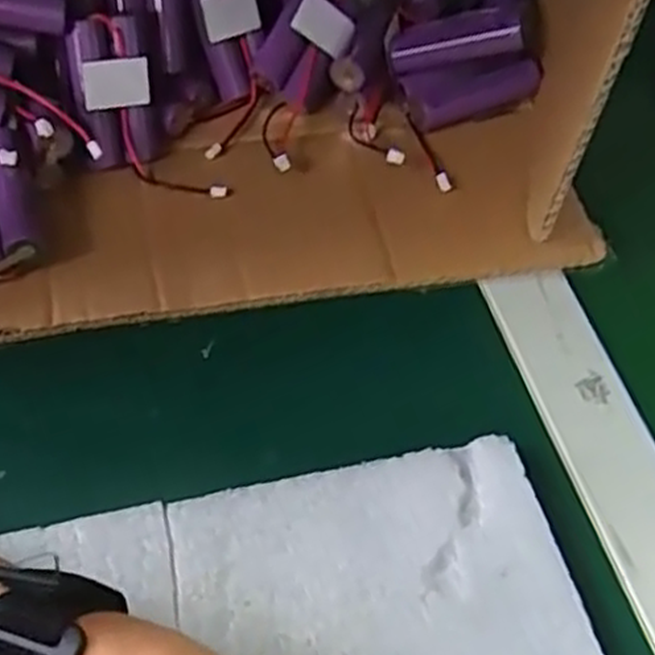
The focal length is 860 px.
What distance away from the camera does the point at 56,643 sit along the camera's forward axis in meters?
0.221

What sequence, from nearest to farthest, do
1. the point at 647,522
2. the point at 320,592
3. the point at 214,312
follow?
the point at 320,592
the point at 647,522
the point at 214,312

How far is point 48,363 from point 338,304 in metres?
0.131

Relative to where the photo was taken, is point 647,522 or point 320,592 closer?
point 320,592

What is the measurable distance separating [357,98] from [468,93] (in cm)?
5.7

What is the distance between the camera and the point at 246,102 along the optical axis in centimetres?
45.6

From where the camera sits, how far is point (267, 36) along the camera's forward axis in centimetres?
44.7

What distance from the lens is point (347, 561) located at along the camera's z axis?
1.025 feet

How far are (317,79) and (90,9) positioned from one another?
116 millimetres

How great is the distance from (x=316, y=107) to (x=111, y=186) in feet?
0.384

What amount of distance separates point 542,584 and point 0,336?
24.3cm

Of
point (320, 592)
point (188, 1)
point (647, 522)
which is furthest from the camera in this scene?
point (188, 1)

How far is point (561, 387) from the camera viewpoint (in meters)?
0.379

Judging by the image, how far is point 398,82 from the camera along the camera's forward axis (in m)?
0.462

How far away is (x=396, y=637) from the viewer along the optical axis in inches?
11.71

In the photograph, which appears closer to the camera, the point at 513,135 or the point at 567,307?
the point at 567,307

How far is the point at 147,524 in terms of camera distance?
0.316m

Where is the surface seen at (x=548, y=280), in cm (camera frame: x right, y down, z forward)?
(10.2, -2.1, 41.4)

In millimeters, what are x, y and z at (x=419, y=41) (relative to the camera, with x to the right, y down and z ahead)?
(45, -142, 457)

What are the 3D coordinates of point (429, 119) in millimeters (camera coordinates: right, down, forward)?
(50, -102, 450)

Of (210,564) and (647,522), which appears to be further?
(647,522)

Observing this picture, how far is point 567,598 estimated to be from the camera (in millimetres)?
311

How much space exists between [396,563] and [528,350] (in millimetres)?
124
